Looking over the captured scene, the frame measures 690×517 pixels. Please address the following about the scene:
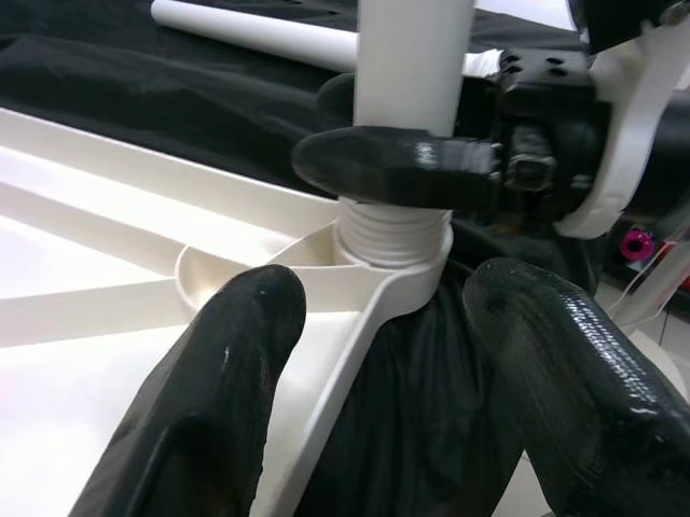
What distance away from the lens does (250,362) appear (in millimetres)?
67

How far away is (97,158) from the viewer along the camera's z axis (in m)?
0.24

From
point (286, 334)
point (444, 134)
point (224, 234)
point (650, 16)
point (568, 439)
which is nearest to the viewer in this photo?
point (568, 439)

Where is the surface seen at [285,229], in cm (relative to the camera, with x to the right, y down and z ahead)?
(-3.2, -1.3, 21.5)

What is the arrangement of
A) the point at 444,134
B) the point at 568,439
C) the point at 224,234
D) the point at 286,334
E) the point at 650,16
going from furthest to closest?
the point at 224,234 > the point at 444,134 > the point at 650,16 > the point at 286,334 > the point at 568,439

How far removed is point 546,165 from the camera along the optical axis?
0.13 metres

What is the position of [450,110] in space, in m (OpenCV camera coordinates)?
(0.034, -0.050, 0.148)

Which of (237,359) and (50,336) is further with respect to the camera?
(50,336)

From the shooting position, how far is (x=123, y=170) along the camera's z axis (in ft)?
0.78

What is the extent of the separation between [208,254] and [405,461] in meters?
0.12

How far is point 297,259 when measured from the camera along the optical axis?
19.1 cm

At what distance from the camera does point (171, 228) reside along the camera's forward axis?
0.21 meters

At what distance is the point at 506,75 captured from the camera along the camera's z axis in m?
0.14

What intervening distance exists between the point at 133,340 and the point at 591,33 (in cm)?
19.3

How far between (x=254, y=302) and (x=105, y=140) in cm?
20.8

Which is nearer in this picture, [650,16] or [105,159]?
[650,16]

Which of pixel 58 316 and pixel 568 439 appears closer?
pixel 568 439

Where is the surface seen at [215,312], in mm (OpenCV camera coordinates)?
(-22, 9, 73)

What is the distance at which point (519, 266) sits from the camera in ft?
0.28

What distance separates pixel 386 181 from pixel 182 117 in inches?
8.21

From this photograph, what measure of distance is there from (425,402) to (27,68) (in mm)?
364

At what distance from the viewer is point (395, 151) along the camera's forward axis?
0.14m

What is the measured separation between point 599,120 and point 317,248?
11.6 cm
